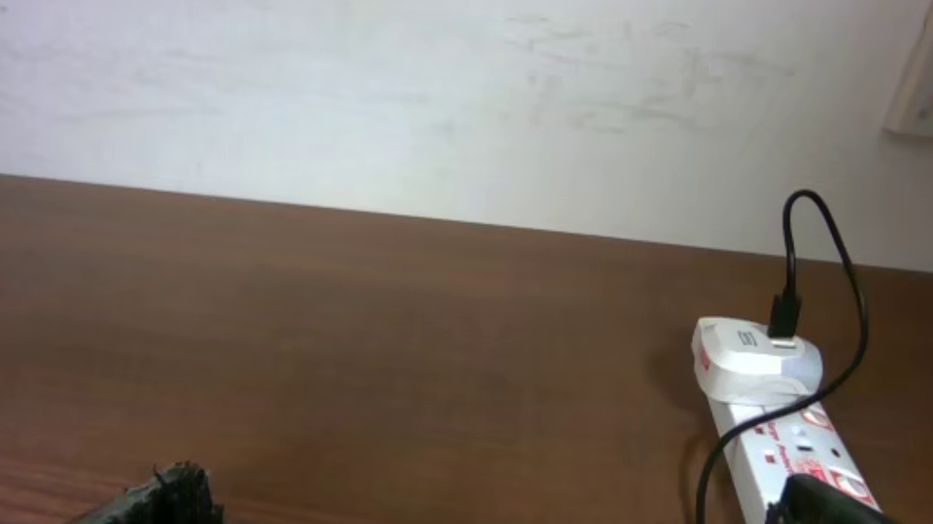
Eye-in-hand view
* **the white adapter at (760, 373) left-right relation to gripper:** Right.
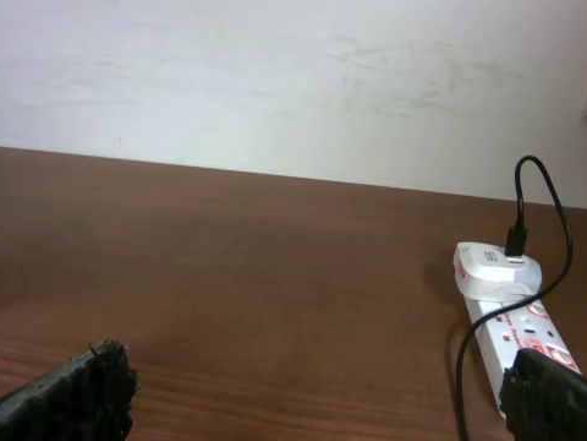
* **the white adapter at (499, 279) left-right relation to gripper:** Right.
